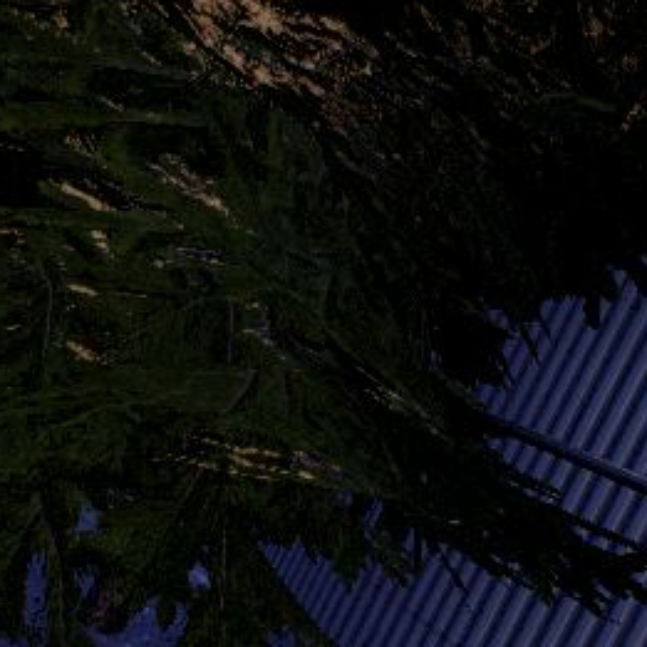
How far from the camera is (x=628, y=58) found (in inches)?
172

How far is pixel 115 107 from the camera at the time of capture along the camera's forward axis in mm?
4091

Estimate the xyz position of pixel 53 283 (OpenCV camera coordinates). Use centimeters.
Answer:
(-132, -14, 416)

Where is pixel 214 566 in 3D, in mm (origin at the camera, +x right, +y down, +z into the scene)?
(-669, 1511, 4732)

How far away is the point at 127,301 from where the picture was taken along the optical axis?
4.31 meters

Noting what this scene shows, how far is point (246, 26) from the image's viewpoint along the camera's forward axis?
3.96 metres

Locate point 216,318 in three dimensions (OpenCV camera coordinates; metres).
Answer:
(-0.59, 0.02, 4.65)

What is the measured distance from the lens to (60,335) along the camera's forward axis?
12.7ft

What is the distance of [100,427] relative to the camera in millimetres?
4772

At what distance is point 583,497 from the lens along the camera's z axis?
5.86m

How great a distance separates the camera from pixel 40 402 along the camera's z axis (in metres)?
3.52

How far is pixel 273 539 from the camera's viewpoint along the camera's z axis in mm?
5119
